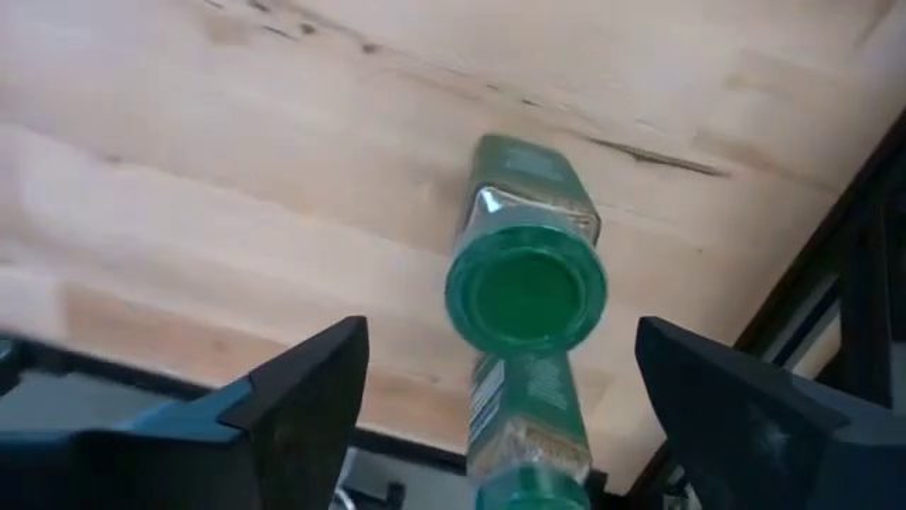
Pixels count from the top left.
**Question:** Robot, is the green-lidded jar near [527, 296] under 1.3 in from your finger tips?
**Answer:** yes

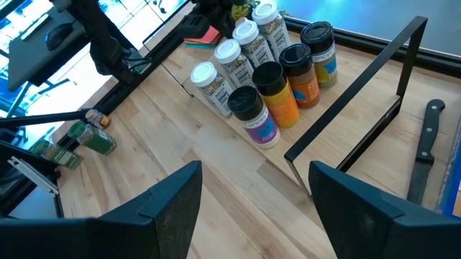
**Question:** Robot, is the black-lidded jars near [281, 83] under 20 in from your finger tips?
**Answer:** yes

